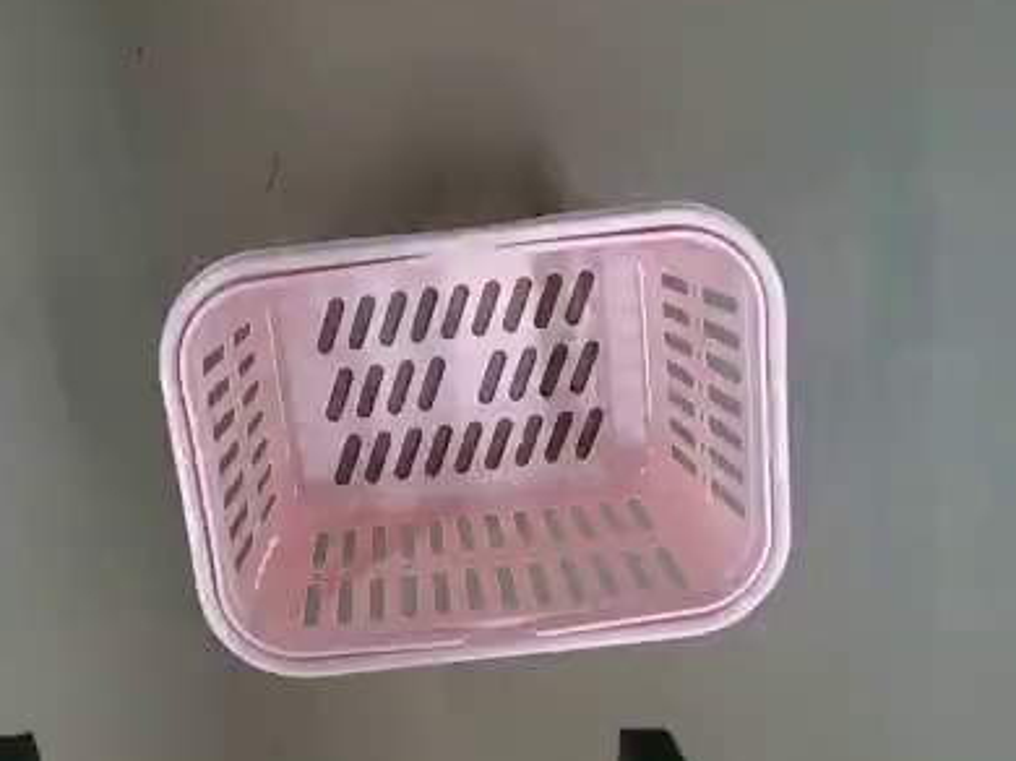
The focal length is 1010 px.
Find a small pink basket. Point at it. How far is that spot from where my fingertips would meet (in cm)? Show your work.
Where the fingertips would meet: at (338, 738), depth ≈ 15.6 cm
Small pink basket: at (480, 444), depth ≈ 61.2 cm
Ahead = object depth − fingertip depth = 61.2 − 15.6 = 45.6 cm
Right of the fingertips ≈ 6.1 cm
Down from the fingertips ≈ -1.9 cm
Straight-line distance = √(ahead² + right² + down²) = √(45.6² + 6.1² + (-1.9)²) = 46.0 cm
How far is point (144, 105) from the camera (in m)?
0.567
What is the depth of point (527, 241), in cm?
44.0
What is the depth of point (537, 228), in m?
0.437
